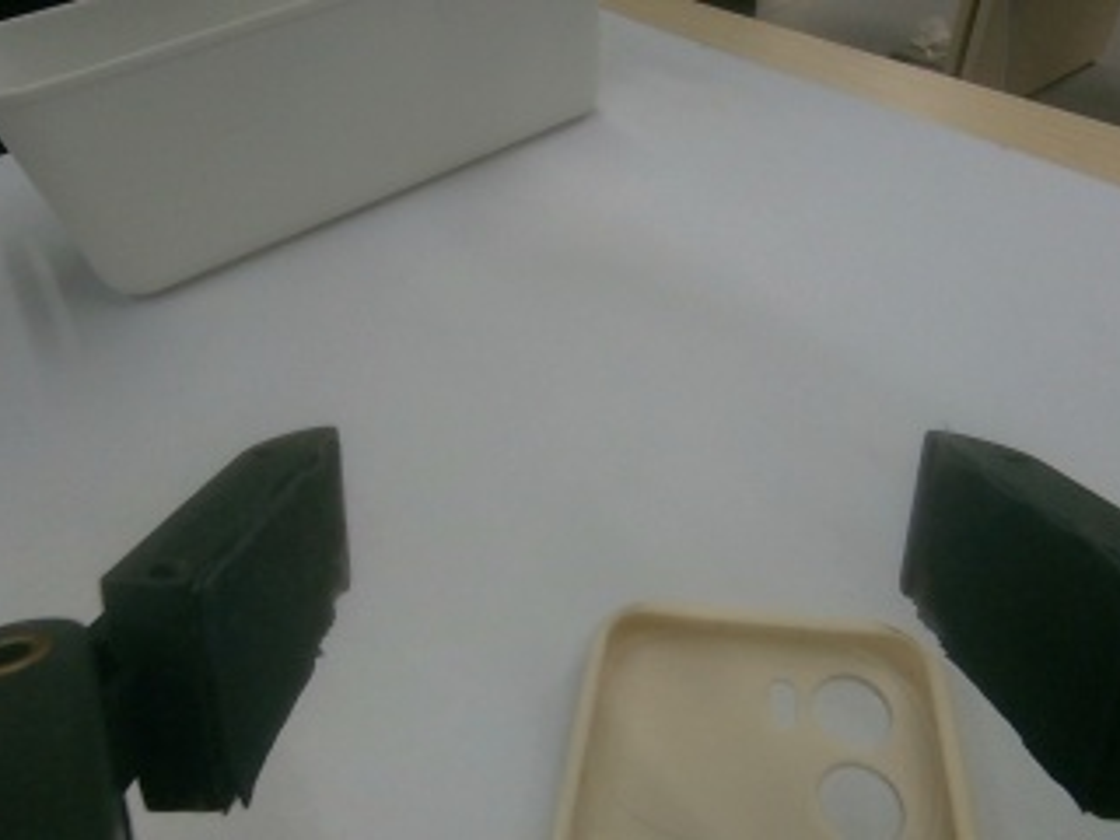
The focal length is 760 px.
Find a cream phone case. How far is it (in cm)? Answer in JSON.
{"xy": [768, 733], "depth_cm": 17.5}
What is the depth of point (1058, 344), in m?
0.254
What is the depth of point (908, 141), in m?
0.357
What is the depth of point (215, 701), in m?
0.064
